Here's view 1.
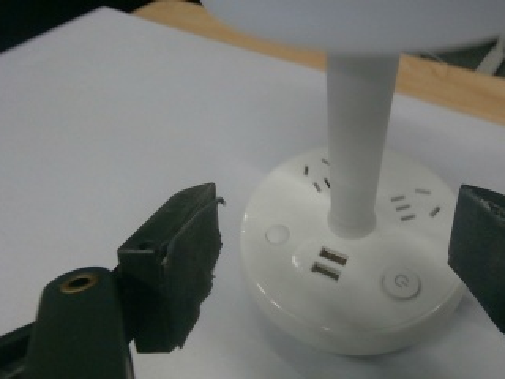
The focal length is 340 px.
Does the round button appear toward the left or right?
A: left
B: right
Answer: B
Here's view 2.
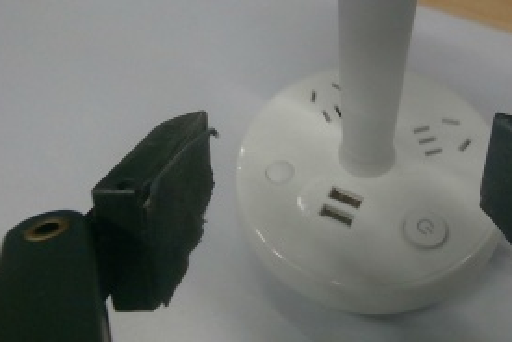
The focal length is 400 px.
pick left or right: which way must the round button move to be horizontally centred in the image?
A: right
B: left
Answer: B
